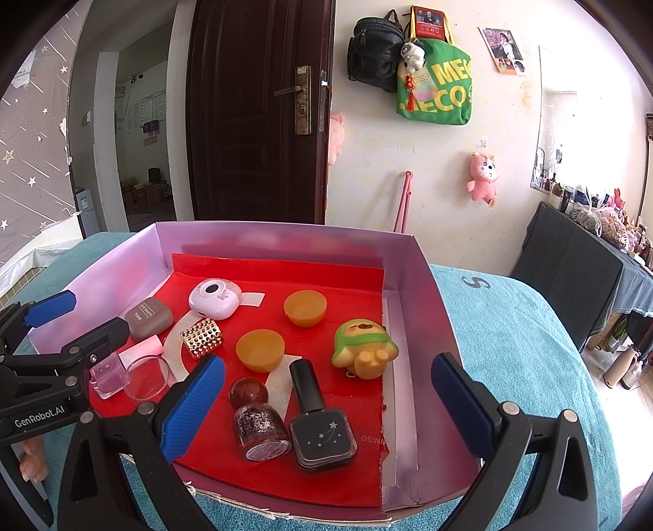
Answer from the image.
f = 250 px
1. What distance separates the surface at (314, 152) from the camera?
76.4 cm or so.
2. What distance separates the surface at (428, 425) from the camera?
12.3 cm or so.
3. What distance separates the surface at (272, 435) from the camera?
11.2 cm or so.
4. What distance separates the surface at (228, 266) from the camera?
26.0 cm or so.
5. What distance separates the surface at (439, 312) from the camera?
14.4 cm or so.
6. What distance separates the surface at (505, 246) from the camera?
110.6 cm or so.
